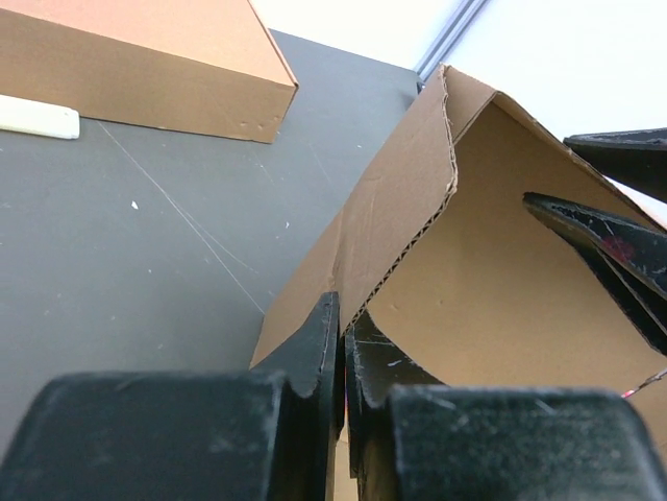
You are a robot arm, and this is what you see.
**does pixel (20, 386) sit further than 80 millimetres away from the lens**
yes

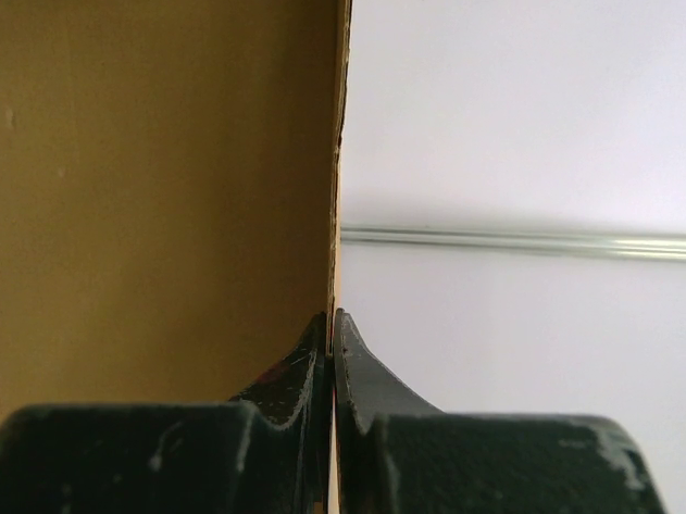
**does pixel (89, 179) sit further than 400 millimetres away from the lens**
no

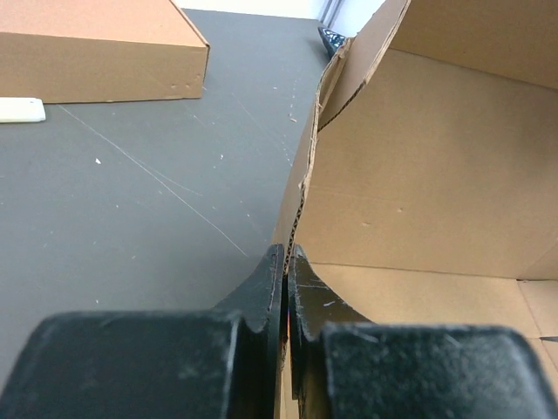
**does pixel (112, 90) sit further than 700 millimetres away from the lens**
no

